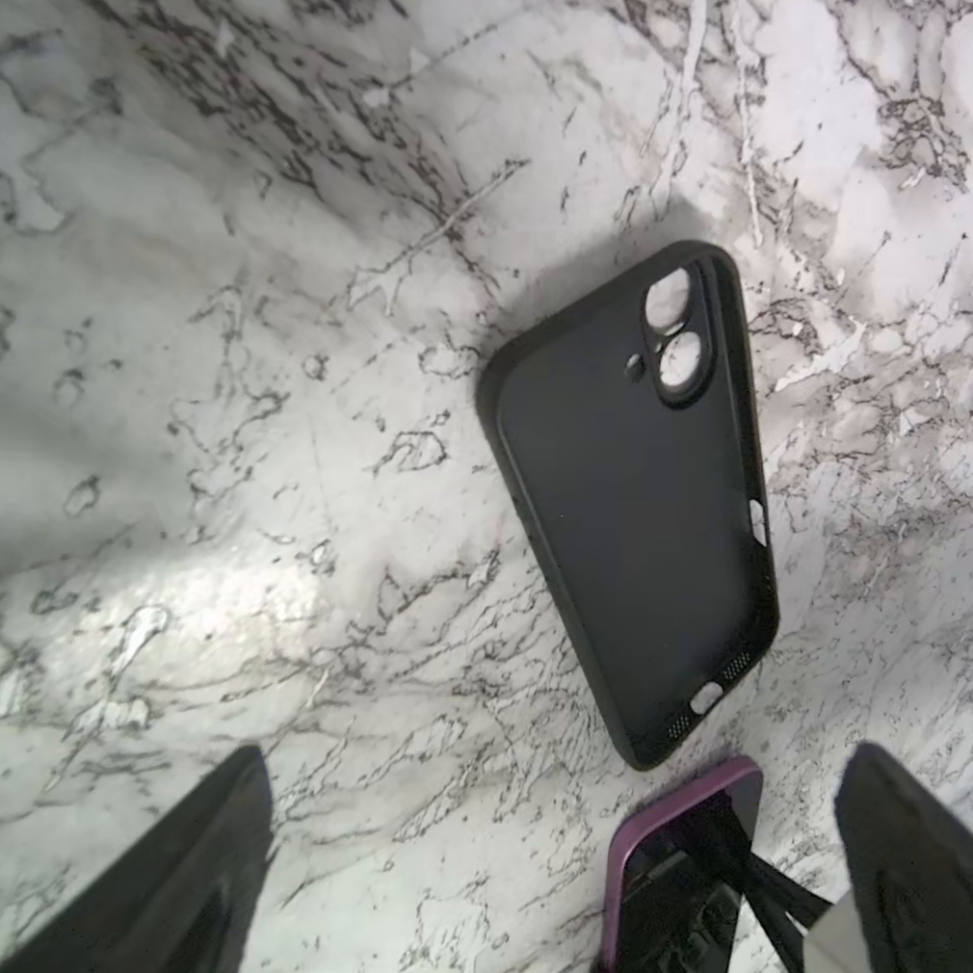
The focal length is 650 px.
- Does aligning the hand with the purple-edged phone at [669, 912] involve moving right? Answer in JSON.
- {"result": true}
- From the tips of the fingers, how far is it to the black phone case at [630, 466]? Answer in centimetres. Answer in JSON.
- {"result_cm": 9.6}
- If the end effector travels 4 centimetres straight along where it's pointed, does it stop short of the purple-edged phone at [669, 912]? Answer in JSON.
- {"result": true}
